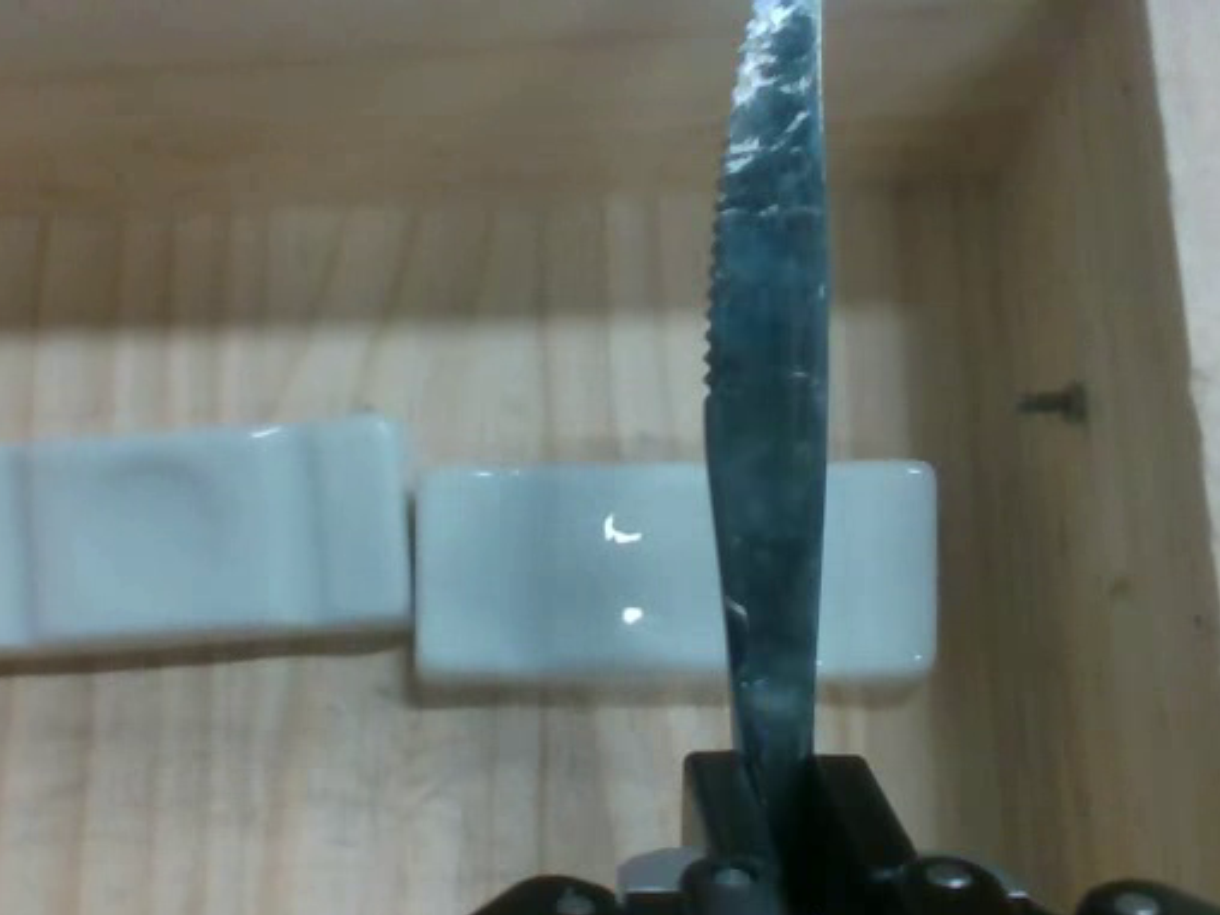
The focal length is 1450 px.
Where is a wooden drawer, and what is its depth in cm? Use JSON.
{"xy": [66, 889], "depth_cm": 31.0}
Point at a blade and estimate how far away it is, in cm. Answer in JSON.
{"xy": [764, 409], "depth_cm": 17.6}
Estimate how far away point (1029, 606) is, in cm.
31.4
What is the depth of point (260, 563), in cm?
30.5
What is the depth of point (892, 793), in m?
0.307
